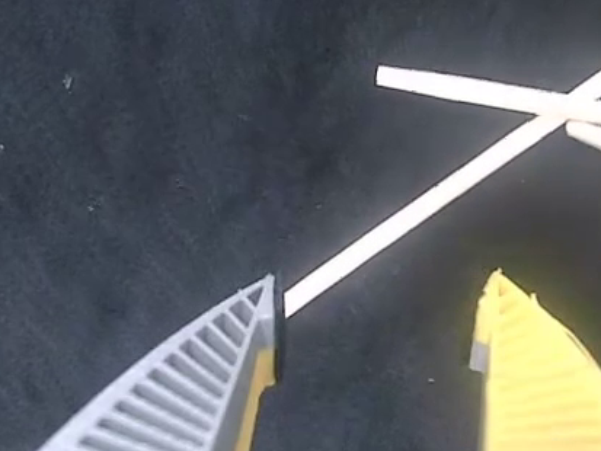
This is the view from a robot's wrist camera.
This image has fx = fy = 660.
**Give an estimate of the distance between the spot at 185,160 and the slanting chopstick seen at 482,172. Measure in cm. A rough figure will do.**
8

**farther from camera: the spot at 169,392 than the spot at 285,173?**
no

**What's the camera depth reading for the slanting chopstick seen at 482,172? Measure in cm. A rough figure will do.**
18

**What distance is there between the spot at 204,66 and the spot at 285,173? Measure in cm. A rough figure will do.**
4

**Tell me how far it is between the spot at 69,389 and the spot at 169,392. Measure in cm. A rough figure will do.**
11

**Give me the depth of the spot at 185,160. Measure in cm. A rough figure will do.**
19

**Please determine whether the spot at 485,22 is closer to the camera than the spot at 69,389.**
yes

